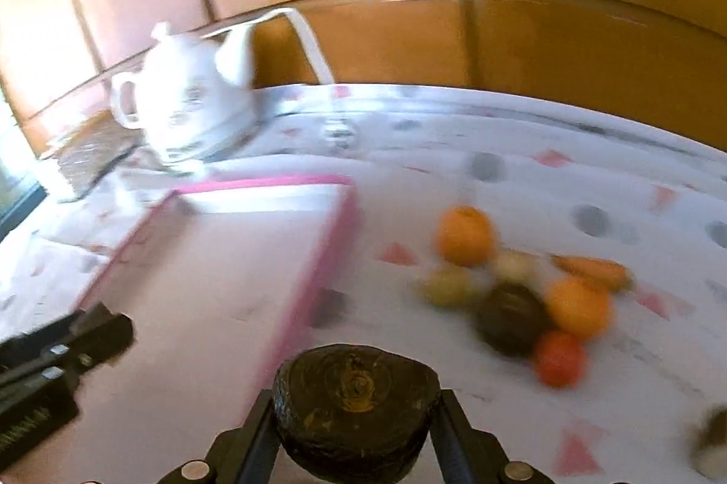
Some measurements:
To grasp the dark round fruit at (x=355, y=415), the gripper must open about 4.6 cm.
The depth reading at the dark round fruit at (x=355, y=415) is 9.9 cm.
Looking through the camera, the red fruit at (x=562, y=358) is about 16.4 cm away.
